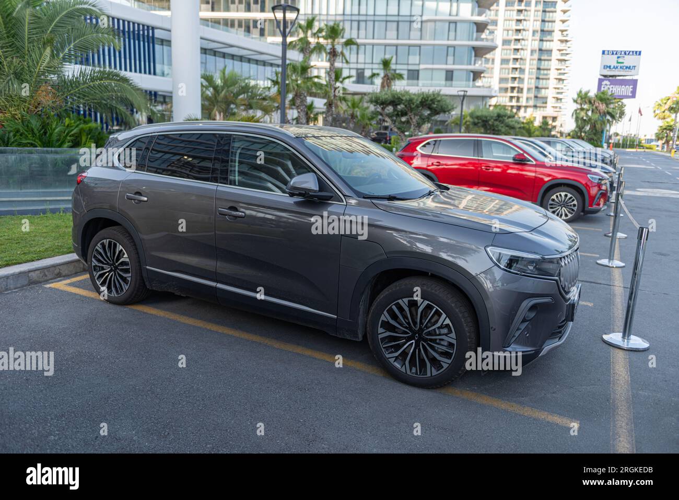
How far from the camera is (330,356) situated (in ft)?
15.0

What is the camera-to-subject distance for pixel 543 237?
4000mm

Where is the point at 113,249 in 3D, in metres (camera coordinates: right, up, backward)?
(-2.22, 0.01, -5.42)

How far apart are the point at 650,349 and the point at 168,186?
4.55m

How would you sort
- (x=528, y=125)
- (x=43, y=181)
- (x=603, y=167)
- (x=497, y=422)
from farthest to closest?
(x=528, y=125) > (x=603, y=167) > (x=43, y=181) > (x=497, y=422)

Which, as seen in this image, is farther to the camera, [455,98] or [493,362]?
[455,98]

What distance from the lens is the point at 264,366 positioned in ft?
14.2

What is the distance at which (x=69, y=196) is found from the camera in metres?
9.92

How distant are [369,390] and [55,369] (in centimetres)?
236

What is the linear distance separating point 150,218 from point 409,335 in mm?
2655

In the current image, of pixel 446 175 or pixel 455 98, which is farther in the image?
pixel 455 98

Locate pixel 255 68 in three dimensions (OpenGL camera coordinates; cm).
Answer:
(-737, 1597, -4856)

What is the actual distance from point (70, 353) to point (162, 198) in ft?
4.98

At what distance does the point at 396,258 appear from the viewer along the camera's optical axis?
12.8ft

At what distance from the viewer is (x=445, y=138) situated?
1283cm

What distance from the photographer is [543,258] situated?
12.3 ft

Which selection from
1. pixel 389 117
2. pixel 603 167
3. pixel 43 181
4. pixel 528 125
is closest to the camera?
pixel 43 181

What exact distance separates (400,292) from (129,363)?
2.18 metres

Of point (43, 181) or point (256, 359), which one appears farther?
point (43, 181)

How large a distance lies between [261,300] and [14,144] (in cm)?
886

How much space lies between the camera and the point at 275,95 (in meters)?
32.0

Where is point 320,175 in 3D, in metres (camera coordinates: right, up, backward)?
(-0.15, 0.59, -4.33)

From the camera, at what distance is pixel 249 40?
42656mm
